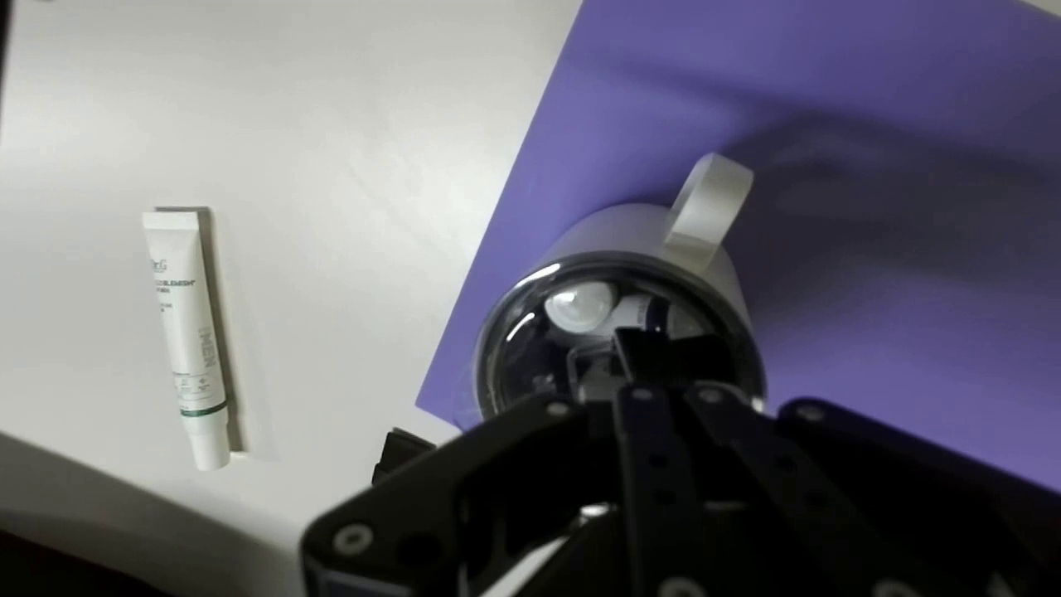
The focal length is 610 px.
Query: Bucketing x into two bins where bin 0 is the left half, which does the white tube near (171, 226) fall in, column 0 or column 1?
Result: column 0
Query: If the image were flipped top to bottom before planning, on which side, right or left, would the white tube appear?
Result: left
